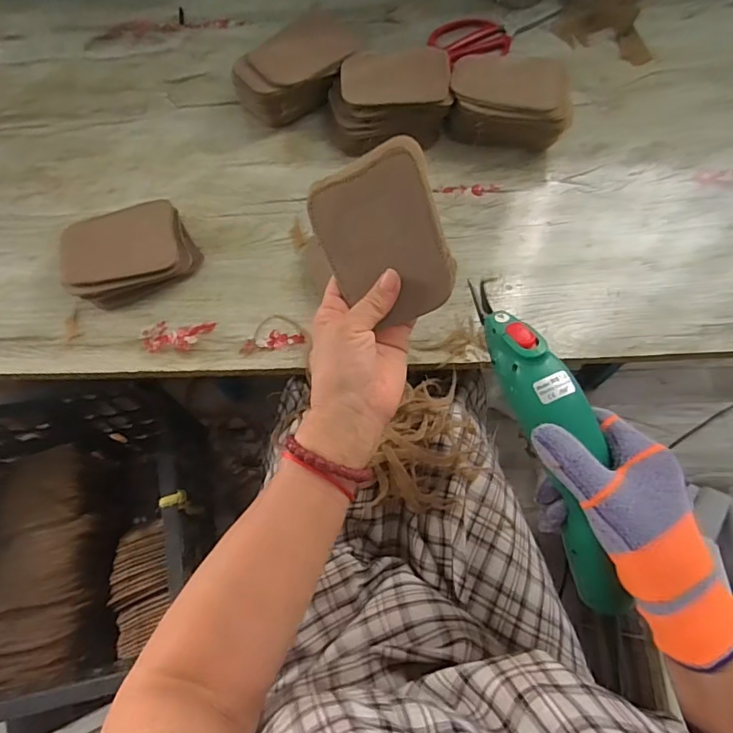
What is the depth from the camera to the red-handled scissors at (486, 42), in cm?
66.9
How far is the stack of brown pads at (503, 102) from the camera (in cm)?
58.1
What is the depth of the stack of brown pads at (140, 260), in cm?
51.2
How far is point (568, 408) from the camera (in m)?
0.310
